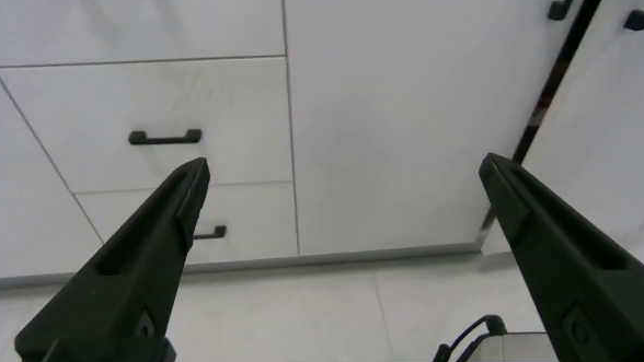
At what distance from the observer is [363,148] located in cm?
57.0

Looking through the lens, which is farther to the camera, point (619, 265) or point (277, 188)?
point (277, 188)

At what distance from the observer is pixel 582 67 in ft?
1.720

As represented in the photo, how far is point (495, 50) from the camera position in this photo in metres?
0.492

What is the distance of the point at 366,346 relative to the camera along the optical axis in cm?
68.6

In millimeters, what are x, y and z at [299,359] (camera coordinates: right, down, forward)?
(-42, 340, 669)

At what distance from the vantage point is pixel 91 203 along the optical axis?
589 millimetres

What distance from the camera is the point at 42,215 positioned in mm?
597

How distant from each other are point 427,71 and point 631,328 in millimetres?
479

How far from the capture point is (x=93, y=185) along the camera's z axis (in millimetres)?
566

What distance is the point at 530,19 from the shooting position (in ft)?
1.540

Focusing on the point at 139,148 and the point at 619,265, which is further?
the point at 139,148

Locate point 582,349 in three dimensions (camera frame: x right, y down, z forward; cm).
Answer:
(5.9, 3.8, 7.9)

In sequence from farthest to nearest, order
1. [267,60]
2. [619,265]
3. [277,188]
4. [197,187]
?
[277,188], [267,60], [197,187], [619,265]

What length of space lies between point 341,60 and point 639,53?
0.440m

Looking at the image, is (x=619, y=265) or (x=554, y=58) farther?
(x=554, y=58)

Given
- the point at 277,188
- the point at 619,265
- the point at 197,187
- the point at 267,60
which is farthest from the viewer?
the point at 277,188

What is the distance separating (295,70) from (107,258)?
0.431 meters

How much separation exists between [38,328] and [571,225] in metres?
0.120

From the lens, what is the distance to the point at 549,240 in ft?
0.296

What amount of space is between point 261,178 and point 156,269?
50.5 cm

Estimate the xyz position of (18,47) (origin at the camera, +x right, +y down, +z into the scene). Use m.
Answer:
(-0.366, -0.161, 0.433)

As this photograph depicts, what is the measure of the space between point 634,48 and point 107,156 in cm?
78.7
